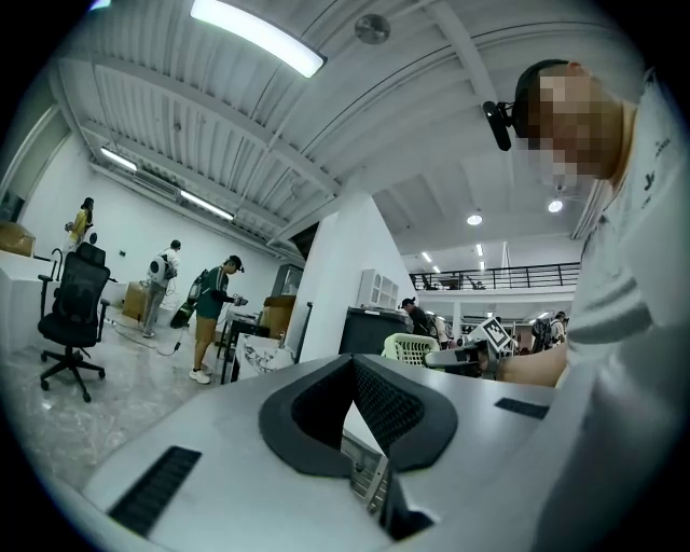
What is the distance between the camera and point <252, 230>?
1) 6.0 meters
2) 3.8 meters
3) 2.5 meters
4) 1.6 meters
2) 3.8 meters
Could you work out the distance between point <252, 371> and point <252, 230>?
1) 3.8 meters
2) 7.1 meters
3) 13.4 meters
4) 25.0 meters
1) 3.8 meters
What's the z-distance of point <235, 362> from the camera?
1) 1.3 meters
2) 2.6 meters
1) 1.3 meters
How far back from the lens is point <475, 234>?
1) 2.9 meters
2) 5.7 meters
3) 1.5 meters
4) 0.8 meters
2) 5.7 meters
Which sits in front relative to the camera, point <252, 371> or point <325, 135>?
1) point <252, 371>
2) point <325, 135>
1) point <252, 371>
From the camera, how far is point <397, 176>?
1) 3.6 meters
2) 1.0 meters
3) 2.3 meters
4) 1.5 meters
4) 1.5 meters
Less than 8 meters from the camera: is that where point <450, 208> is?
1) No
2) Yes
2) Yes
